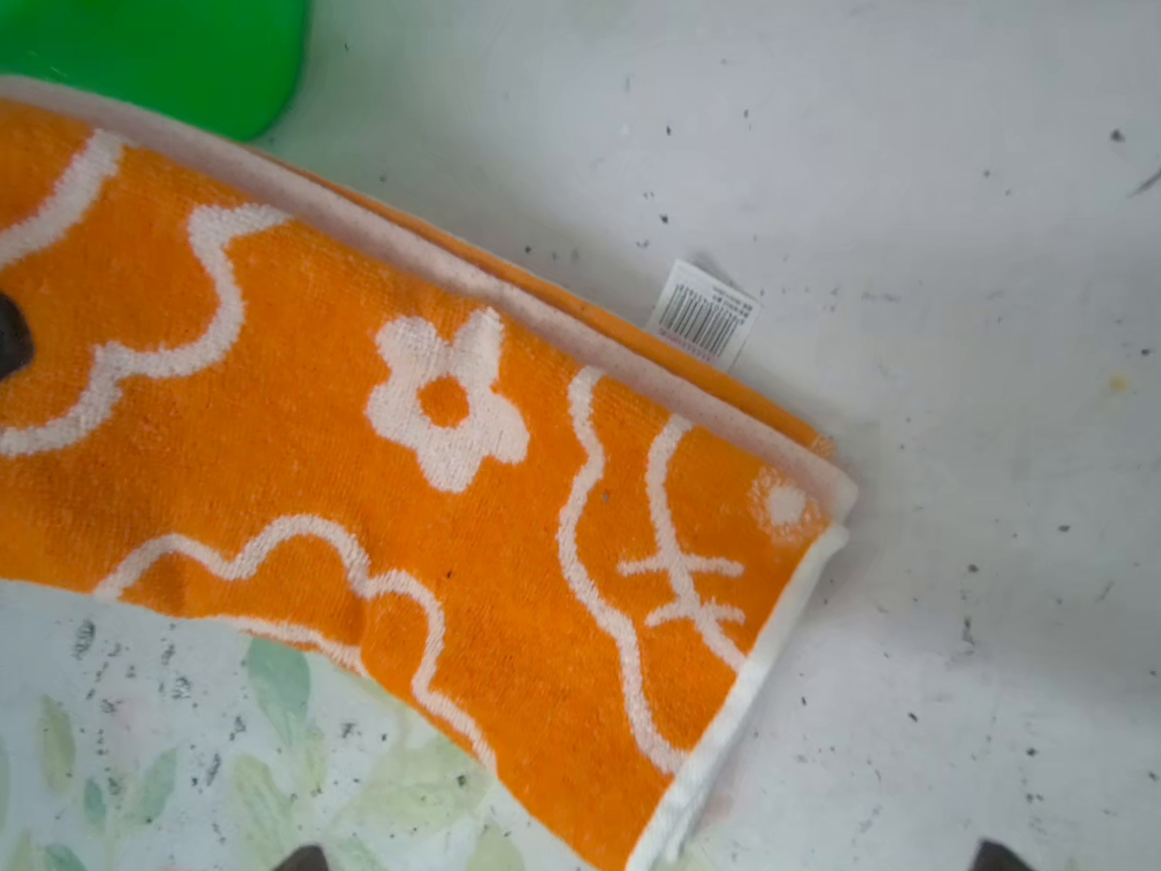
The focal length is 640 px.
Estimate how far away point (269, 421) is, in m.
0.168
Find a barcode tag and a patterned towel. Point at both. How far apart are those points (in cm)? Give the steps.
Barcode tag: at (701, 322), depth ~ 20.2 cm
Patterned towel: at (324, 437), depth ~ 17.1 cm
Gap across the image ~ 10.9 cm
Depth gap = 20.2 - 17.1 = 3.1 cm
Total distance = sqrt(gap across the image**2 + depth gap**2) = sqrt(10.9**2 + 3.1**2) = 11.3 cm
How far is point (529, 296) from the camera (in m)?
0.179
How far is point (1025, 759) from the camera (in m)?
0.160
